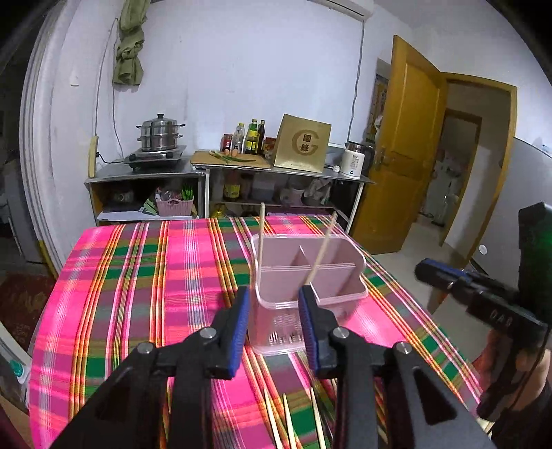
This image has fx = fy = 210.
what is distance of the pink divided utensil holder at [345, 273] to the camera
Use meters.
0.286 m.

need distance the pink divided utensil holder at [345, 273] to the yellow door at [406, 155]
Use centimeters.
165.6 cm.

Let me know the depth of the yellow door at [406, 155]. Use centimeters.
139.6 cm.

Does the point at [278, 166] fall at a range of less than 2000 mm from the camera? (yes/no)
Yes.

